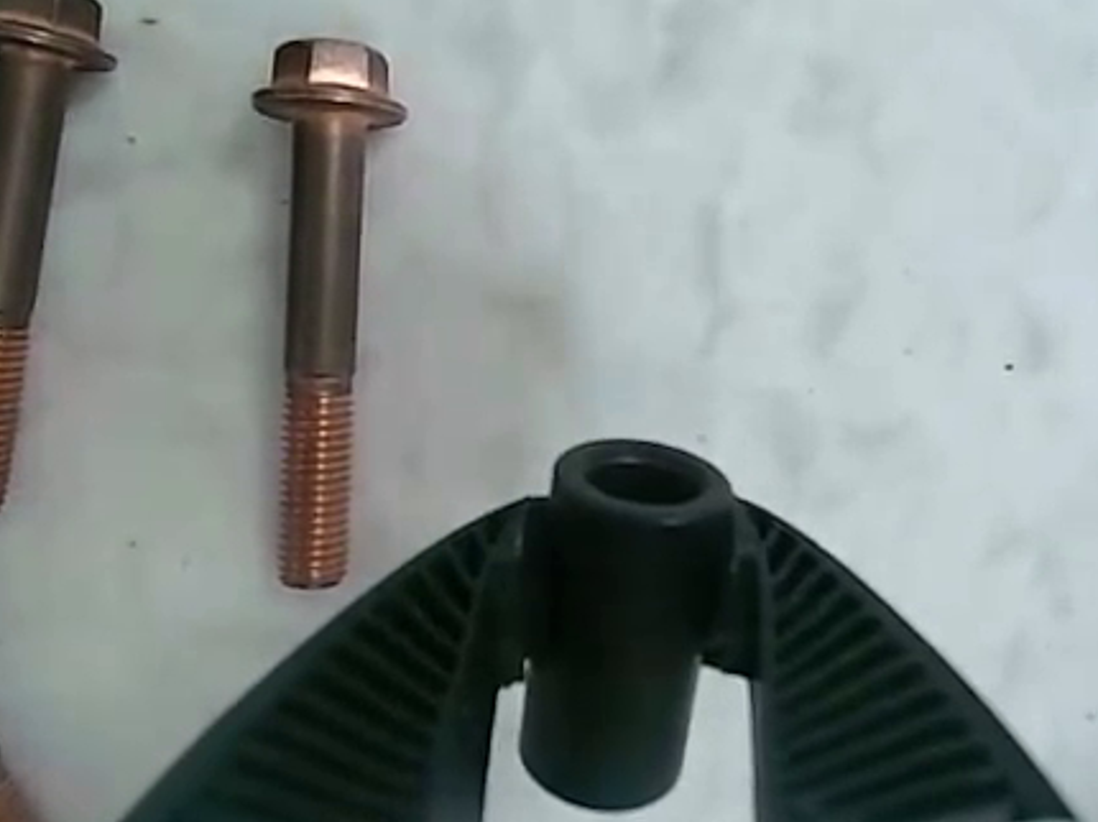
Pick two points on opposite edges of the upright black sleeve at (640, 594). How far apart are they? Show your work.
True size ≈ 4.0 cm
Endpoints: (640, 442), (640, 807)
Size in the image = 807 - 442 = 365 px
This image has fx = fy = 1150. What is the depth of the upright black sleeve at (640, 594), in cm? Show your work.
Depth = focal length × true size / size in the image = 1150 × 4.0 / 365 = 12.6 cm
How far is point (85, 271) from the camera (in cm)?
16.3
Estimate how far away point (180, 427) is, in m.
0.162
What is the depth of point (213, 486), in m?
0.162
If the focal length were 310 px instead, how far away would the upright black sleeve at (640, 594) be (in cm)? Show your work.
Depth = focal length × true size / size in the image = 310 × 4.0 / 365 = 3.4 cm
